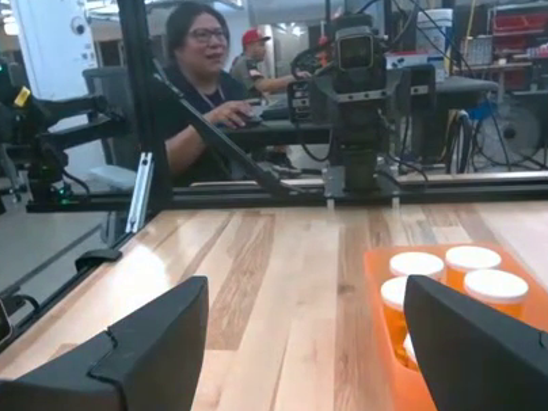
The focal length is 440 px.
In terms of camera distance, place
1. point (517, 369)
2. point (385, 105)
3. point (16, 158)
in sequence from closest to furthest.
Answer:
point (517, 369)
point (385, 105)
point (16, 158)

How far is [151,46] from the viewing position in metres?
0.731

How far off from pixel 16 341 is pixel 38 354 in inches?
1.70

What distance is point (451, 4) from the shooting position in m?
1.535

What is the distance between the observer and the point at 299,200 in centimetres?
77.5

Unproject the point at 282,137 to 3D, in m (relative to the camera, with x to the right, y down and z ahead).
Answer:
(0.024, -0.187, 1.227)

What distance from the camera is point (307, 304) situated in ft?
1.531

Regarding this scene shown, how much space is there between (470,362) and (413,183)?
2.471 feet

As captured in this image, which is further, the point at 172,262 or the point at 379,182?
the point at 379,182

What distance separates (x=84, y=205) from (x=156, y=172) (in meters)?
0.169

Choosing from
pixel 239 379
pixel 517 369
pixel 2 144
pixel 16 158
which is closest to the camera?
pixel 517 369

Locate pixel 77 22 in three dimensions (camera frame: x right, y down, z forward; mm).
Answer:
(-1332, -1242, 2977)

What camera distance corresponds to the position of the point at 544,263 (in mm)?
518

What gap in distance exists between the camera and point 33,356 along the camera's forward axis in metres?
0.409

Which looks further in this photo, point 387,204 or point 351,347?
point 387,204

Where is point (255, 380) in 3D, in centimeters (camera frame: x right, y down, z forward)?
(-1.5, 14.5, 35.9)

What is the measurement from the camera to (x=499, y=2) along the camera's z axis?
12.772 feet

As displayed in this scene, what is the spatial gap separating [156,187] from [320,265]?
37.5cm

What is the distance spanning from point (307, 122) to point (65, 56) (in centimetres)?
290.5

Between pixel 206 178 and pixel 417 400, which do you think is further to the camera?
pixel 206 178

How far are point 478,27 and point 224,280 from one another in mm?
4244

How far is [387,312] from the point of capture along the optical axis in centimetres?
35.0

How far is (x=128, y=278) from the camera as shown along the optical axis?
0.550 m
